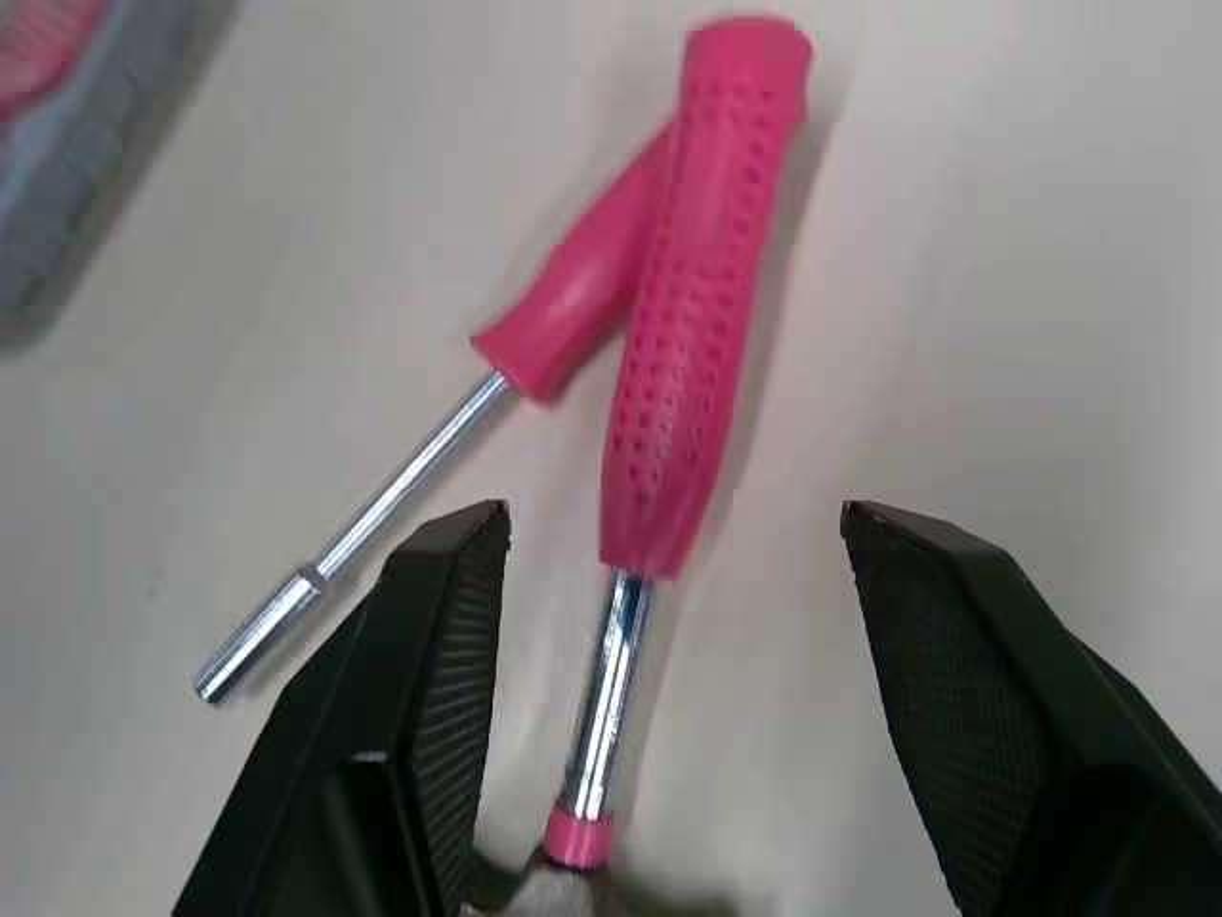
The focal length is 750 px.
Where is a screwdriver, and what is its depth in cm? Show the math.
Pixel: (575, 300)
Opposite edges: (212, 702), (658, 205)
Apparent size = sqrt((658 - 212)^2 + (702 - 205)^2) = 668 px
Real size ≈ 13.7 cm
Distance from the camera = focal length * real size / apparent size = 750 * 13.7 / 668 = 15.4 cm
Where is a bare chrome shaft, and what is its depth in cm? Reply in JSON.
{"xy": [308, 587], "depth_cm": 15.7}
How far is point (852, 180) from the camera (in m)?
0.161
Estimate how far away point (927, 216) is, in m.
0.157
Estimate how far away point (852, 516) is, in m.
0.114
